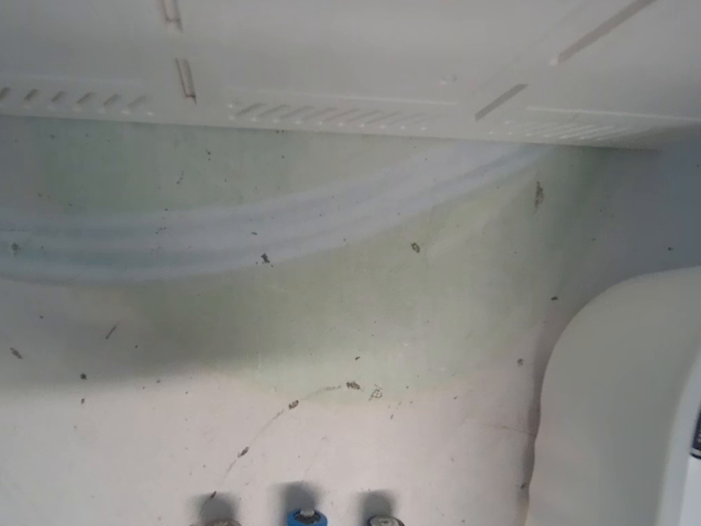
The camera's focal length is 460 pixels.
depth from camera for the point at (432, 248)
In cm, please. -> Its depth is about 15.9 cm.
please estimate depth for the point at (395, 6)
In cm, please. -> Close to 8.5 cm.
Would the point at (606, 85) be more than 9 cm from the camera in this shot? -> yes
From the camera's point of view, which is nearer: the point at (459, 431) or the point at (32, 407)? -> The point at (32, 407), by the look of it.
